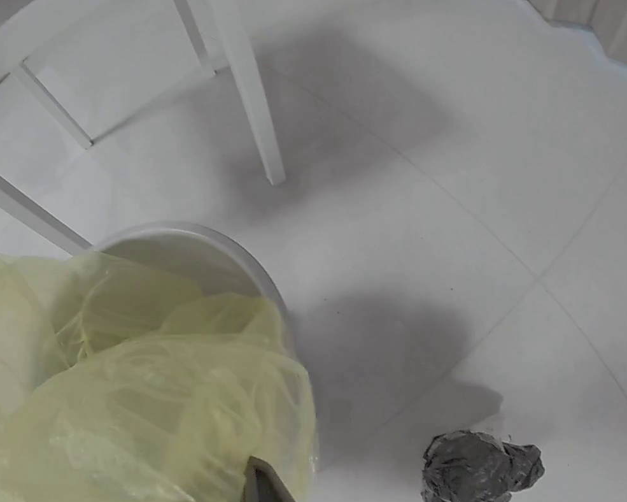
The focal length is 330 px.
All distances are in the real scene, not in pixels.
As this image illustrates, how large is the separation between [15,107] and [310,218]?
3.868ft

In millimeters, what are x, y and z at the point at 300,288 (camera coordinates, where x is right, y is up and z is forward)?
(-17, -52, 464)

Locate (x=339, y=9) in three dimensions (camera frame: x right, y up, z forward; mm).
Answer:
(96, 629, 789)

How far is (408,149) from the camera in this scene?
558mm

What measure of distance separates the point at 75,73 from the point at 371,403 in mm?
1220

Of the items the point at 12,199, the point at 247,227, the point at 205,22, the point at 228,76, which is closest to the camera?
the point at 12,199

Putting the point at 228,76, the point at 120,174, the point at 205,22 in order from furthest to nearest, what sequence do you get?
the point at 205,22
the point at 228,76
the point at 120,174

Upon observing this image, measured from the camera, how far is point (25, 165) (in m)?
0.670

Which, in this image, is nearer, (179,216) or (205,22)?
(179,216)

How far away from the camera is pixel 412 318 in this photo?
43.7 centimetres

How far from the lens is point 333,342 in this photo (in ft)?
1.408

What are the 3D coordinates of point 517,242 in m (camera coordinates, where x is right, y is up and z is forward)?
(0.304, 0.018, 0.475)

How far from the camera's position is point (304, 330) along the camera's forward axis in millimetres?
438

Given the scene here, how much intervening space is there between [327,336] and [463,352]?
0.591 feet

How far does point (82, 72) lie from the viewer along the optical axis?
827mm

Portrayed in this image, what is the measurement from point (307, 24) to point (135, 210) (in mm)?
626

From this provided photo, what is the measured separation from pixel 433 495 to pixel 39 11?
1.838 ft

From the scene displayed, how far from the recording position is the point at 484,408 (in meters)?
0.380

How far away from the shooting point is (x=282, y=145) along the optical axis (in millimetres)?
582

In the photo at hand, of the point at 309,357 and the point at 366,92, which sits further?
the point at 366,92

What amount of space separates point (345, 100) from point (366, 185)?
0.203 m

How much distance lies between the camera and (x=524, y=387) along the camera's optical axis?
1.272 feet

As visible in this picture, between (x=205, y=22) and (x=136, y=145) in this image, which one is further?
(x=205, y=22)
